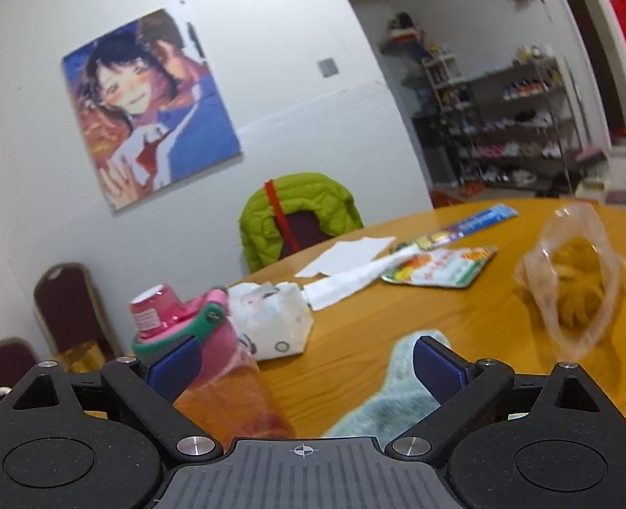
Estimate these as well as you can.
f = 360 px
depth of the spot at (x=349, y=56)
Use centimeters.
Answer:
164.2 centimeters.
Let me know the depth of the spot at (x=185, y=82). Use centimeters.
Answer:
148.8 centimeters.
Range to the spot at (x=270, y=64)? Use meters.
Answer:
1.566 meters.
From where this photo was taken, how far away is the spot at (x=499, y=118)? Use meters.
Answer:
2.767 meters.
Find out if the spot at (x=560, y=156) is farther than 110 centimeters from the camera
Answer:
Yes.
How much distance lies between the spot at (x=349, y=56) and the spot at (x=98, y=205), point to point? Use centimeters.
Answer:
142.7 centimeters.
